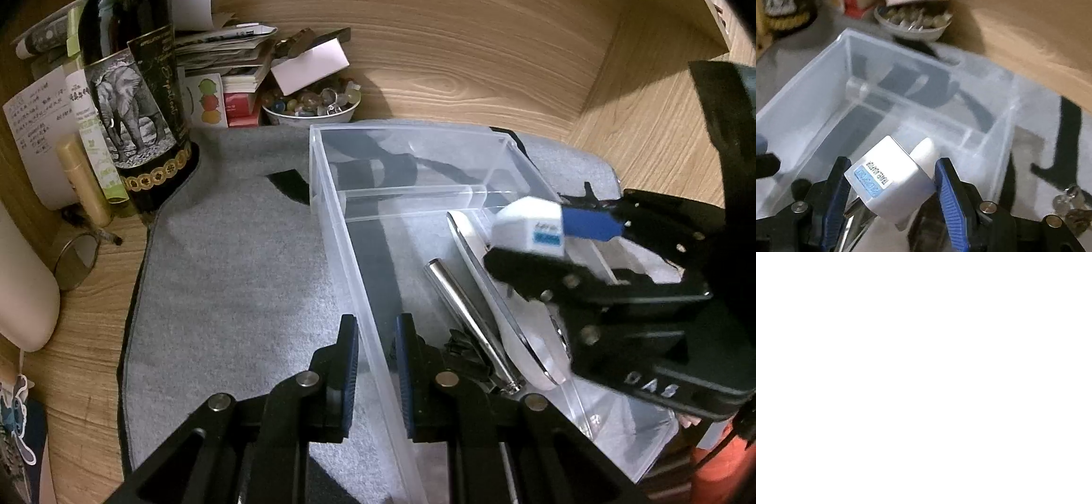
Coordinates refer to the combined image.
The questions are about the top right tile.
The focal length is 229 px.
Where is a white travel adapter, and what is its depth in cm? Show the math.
Position in the image: (888, 180)
Endpoints: (865, 205), (913, 159)
Size in the image = √((913 − 865)² + (205 − 159)²) = 66 px
Actual size ≈ 2.9 cm
Depth = focal length × actual size ÷ size in the image = 229 × 2.9 ÷ 66 = 10.1 cm
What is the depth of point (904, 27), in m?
0.278
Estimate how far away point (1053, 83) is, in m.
0.301
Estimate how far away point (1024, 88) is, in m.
0.274
